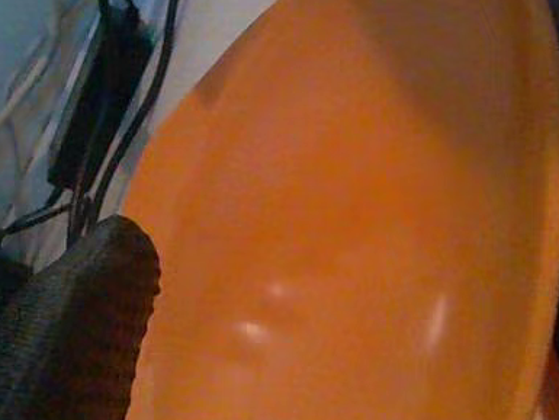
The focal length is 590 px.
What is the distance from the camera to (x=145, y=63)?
0.410 m

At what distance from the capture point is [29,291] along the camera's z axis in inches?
3.08

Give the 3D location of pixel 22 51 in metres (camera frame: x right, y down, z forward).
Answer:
(-0.187, -0.115, 0.435)

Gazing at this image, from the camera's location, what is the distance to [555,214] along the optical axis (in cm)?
7.9

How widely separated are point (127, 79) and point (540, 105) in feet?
1.204

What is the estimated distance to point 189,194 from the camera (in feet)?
0.739

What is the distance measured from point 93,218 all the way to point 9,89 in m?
0.143

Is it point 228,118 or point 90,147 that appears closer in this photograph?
point 228,118

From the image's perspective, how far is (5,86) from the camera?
451mm

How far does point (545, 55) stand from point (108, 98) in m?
0.369

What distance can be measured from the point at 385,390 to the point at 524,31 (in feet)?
0.233

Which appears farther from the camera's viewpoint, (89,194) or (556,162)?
(89,194)

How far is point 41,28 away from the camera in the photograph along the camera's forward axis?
0.426 m

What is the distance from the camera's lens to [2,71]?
1.451 feet

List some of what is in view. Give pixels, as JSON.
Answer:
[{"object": "orange plate", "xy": [366, 276]}]

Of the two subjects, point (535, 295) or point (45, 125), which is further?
point (45, 125)

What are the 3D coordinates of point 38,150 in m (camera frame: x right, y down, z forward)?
(-0.197, -0.048, 0.489)

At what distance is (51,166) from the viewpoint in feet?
1.439
